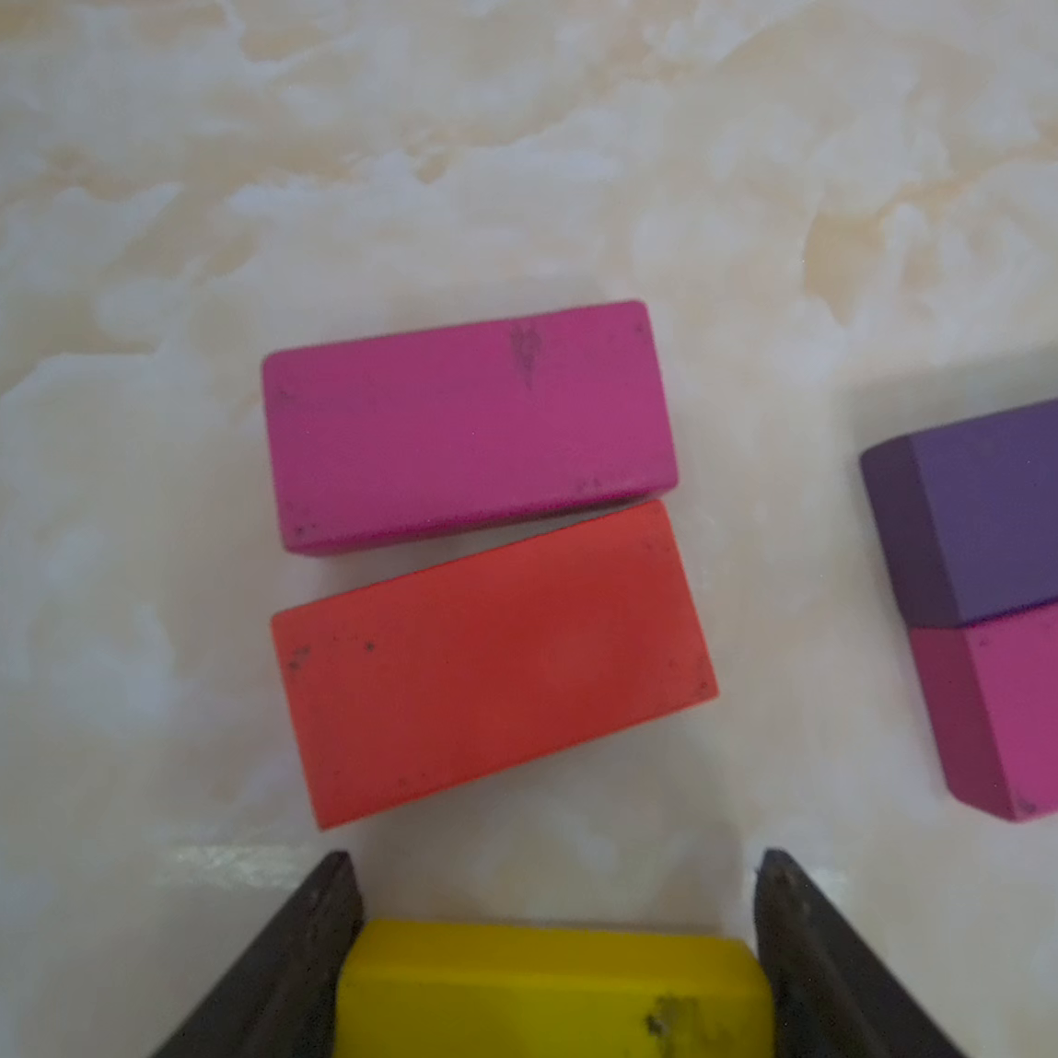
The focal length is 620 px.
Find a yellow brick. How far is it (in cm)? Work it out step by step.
Location: (479, 1015)
Edges: (337, 1012), (772, 1012)
Span in the image = 772 − 337 = 435 px
Physical span ≈ 5.7 cm
Distance = focal length × physical span / span in the image = 620 × 5.7 / 435 = 8.1 cm
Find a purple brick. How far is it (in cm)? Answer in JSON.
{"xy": [1050, 500], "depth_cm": 9.8}
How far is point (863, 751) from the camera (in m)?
0.107
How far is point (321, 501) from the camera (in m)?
0.090
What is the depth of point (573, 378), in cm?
9.5
